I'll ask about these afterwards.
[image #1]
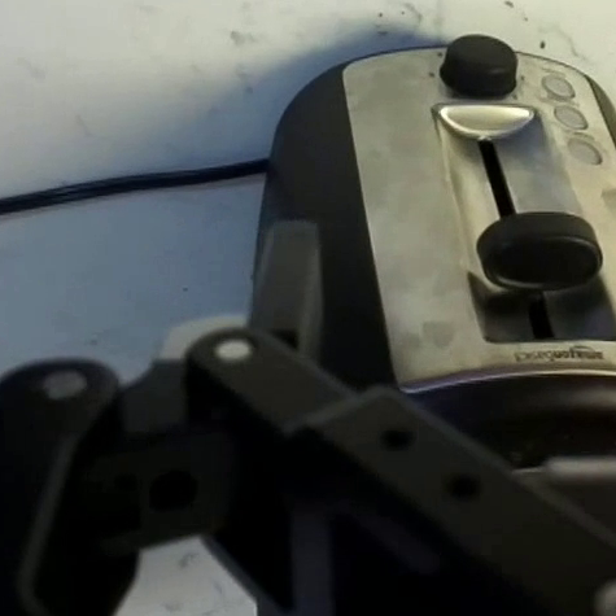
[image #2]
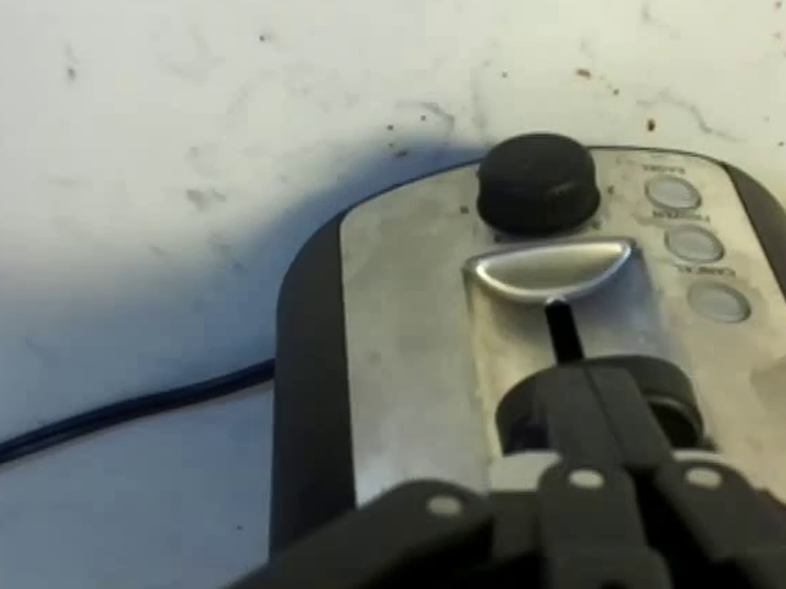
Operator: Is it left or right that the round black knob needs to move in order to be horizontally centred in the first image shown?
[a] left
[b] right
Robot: [a] left
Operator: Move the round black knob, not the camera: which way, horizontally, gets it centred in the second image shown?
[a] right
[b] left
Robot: [b] left
